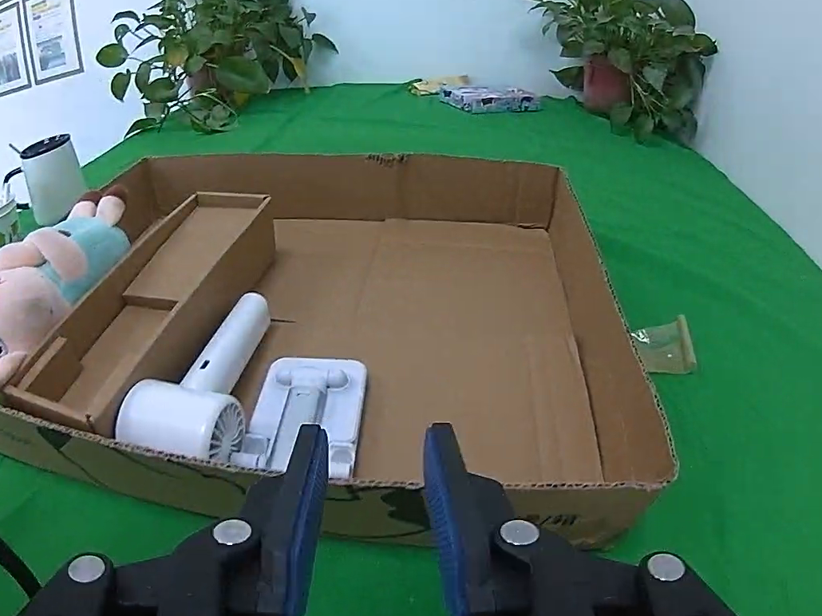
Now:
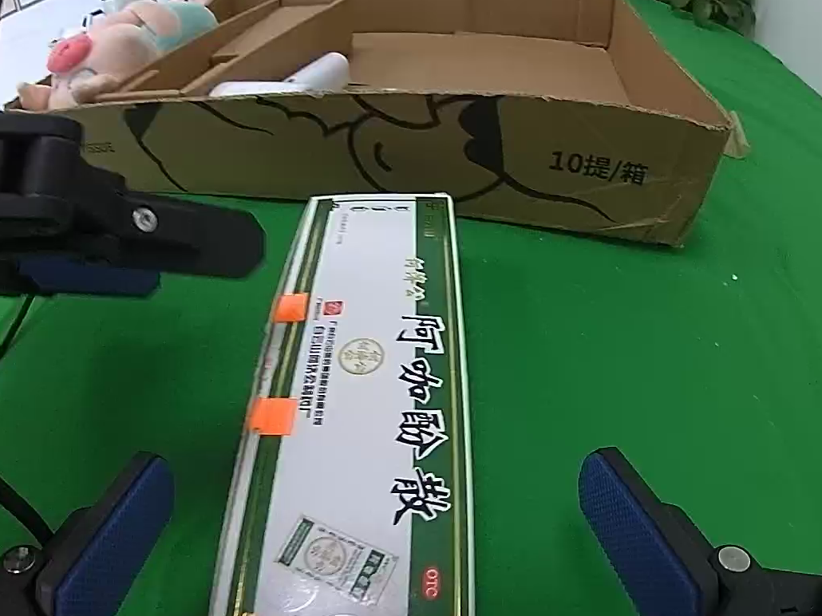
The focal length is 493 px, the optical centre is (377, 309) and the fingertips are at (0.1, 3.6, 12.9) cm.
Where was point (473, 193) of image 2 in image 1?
[395, 535]
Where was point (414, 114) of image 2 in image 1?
[335, 493]
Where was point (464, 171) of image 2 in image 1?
[388, 524]
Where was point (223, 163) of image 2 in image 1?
[143, 485]
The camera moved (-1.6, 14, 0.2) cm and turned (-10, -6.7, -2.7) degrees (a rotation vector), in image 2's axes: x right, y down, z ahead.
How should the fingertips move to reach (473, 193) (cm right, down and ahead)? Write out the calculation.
Match in image 1: (395, 535)
Lens distortion: too large to triangulate
Estimated depth ≈ 25.7 cm
Right of the camera ≈ 5.2 cm
Down from the camera ≈ -6.3 cm
Offset = (right, down, depth) - fingertips = (5.2, -6.3, 25.7) - (0.1, 3.6, 12.9) = (5.1, -9.9, 12.8) cm
Between the fingers? no
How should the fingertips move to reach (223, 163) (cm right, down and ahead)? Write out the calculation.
Match in image 1: (143, 485)
Lens distortion: too large to triangulate
Estimated depth ≈ 27.9 cm
Right of the camera ≈ -9.3 cm
Down from the camera ≈ -8.8 cm
Offset = (right, down, depth) - fingertips = (-9.3, -8.8, 27.9) - (0.1, 3.6, 12.9) = (-9.4, -12.4, 15.0) cm
Between the fingers? no
